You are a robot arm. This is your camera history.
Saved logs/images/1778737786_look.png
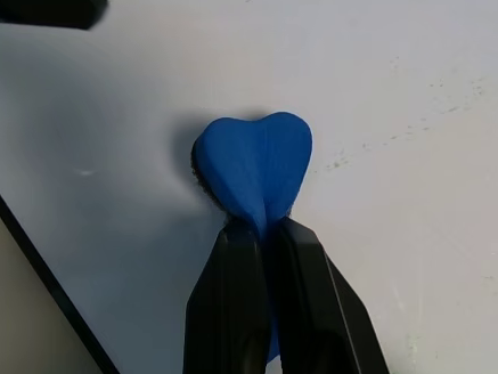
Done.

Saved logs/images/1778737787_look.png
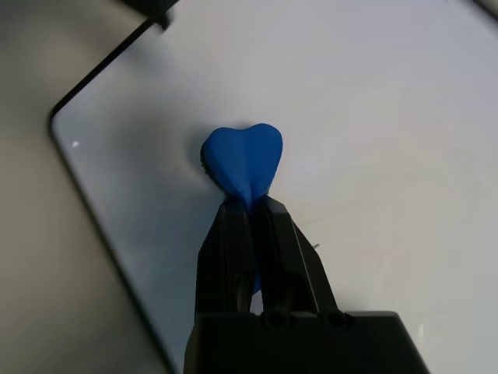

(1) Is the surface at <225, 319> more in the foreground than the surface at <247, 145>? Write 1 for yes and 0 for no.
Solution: 1
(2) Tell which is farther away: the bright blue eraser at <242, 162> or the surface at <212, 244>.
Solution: the bright blue eraser at <242, 162>
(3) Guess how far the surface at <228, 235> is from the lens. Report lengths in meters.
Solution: roughly 0.09 metres
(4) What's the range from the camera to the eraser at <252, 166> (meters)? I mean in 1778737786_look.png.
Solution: roughly 0.14 metres
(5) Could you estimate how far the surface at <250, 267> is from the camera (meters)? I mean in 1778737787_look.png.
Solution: roughly 0.08 metres
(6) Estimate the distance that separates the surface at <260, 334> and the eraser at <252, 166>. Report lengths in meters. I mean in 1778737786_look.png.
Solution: roughly 0.06 metres
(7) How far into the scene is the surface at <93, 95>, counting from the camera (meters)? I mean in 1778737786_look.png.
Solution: roughly 0.17 metres
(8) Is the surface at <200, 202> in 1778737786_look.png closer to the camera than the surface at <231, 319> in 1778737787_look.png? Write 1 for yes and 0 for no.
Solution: 0
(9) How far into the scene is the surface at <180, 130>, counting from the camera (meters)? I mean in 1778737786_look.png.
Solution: roughly 0.17 metres
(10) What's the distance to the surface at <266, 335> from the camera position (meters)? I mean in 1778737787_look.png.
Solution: roughly 0.06 metres
